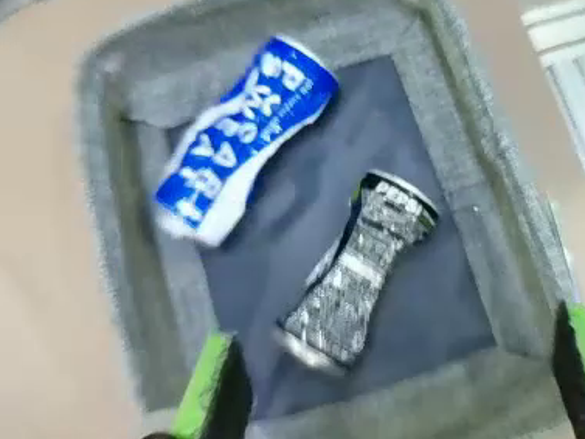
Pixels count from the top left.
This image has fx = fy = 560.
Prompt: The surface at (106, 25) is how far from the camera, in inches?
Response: Its depth is about 16.2 inches.

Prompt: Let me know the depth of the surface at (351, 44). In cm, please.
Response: Somewhere near 35.2 centimeters.

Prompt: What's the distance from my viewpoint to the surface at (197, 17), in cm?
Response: About 32.1 centimeters from the camera.

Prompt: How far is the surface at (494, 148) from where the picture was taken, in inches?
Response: I'd estimate 10.8 inches.

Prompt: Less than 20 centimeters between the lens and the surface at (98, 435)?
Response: No.

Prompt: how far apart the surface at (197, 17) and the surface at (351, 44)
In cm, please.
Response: The distance is about 10.1 centimeters.

